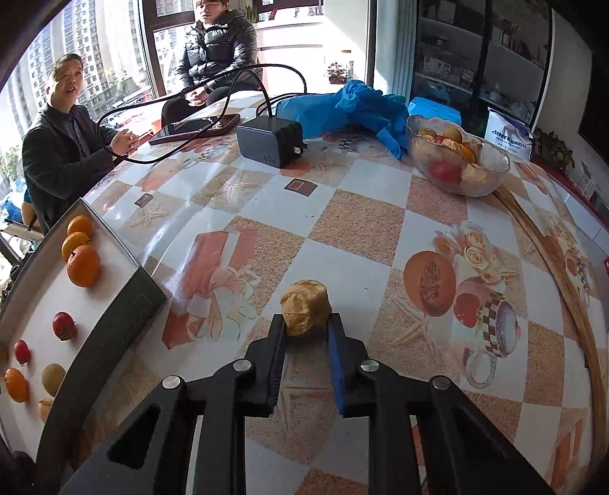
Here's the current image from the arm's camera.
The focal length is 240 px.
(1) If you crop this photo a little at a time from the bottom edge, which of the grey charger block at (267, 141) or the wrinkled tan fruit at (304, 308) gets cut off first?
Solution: The wrinkled tan fruit
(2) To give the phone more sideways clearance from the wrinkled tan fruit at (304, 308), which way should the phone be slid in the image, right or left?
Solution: Left
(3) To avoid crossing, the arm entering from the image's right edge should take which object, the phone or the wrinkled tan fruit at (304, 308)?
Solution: The wrinkled tan fruit
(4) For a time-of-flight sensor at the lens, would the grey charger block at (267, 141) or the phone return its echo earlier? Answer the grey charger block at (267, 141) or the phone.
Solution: The grey charger block
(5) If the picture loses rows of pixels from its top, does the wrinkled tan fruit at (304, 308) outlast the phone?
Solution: Yes
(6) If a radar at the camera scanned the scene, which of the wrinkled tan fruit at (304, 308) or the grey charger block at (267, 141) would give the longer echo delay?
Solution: The grey charger block
